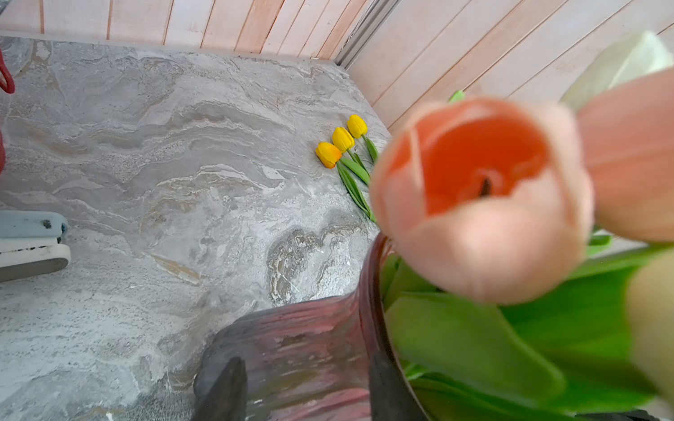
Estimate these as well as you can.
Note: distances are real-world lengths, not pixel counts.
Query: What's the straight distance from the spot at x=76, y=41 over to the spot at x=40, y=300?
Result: approx. 0.281 m
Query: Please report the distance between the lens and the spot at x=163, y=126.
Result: approx. 0.337 m
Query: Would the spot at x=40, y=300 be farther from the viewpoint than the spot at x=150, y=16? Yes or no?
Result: no
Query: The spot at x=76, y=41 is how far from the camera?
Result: approx. 0.314 m
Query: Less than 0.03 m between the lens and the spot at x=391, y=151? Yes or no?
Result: no
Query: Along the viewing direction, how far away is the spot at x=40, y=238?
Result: approx. 0.199 m
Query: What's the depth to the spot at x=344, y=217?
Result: approx. 0.471 m
